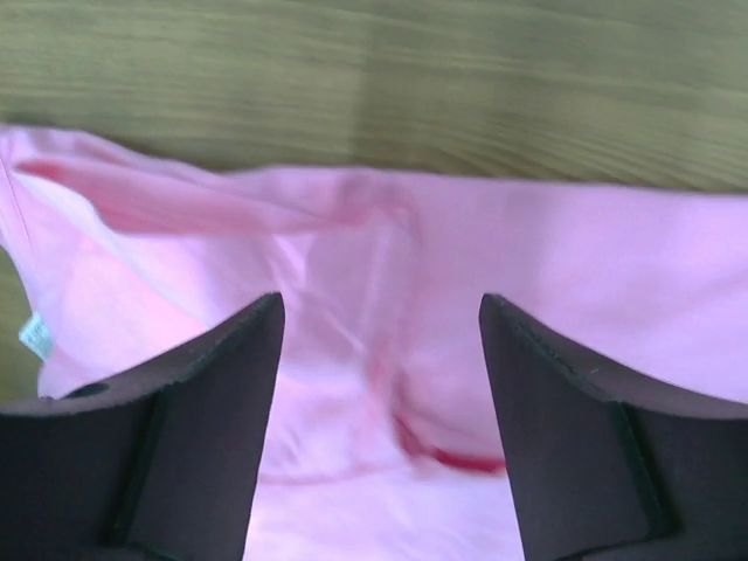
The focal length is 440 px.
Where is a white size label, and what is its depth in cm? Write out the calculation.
Location: (35, 336)
Edge pixels: (25, 324), (52, 347)
Apparent span = sqrt((52 - 25)**2 + (347 - 324)**2) = 35 px
True span ~ 2.0 cm
Depth = focal length * true span / apparent span = 440 * 2.0 / 35 = 25.1 cm
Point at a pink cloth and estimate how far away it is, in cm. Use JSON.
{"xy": [401, 351], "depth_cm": 21.3}
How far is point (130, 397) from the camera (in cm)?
6.3
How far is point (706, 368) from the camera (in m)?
0.18
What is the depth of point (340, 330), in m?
0.21
